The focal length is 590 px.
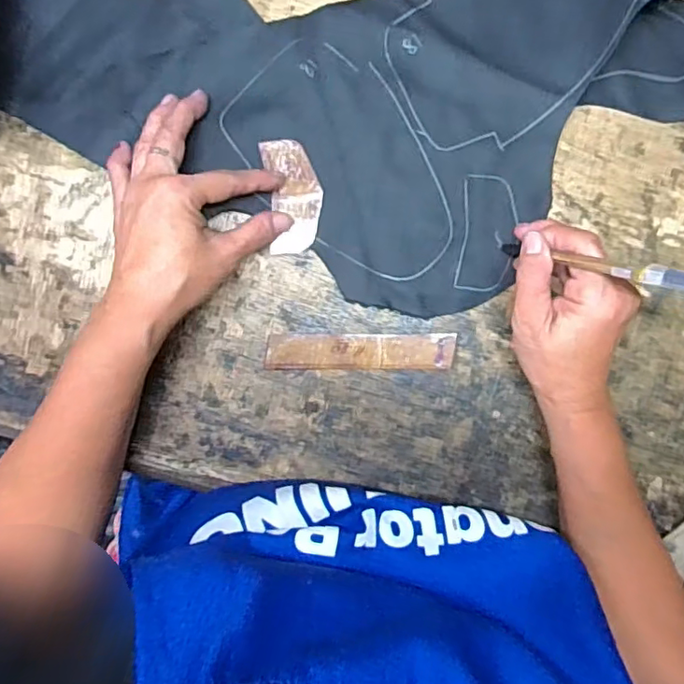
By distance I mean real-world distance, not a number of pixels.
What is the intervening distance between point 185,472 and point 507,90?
335 millimetres

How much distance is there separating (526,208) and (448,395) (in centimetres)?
13.4

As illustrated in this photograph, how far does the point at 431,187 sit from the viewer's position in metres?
0.386

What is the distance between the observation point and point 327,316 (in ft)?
1.305

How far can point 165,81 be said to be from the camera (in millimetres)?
384

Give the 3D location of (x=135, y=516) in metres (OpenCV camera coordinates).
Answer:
(-0.157, 0.133, 0.452)

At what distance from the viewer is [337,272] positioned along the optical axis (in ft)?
1.292

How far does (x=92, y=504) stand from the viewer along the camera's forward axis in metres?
0.353

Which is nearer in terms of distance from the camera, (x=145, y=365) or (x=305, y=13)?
(x=145, y=365)

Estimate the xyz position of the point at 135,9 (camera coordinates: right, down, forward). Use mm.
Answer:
(-132, -212, 385)

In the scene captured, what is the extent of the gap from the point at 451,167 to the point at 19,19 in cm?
28.2

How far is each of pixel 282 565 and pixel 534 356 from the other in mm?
185

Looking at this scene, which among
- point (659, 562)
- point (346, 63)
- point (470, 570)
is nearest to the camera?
point (470, 570)

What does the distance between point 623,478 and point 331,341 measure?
0.202 meters

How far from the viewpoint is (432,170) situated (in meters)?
0.385

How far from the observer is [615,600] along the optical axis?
33.4 centimetres

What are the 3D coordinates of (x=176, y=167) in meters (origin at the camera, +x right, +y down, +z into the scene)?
(-0.100, -0.105, 0.362)

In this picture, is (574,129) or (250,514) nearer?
(250,514)

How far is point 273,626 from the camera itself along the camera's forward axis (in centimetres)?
24.4

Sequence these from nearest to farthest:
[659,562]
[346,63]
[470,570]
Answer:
[470,570]
[659,562]
[346,63]

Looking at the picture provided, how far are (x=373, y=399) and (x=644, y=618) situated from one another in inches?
8.09

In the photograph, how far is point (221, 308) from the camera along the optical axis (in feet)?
1.311
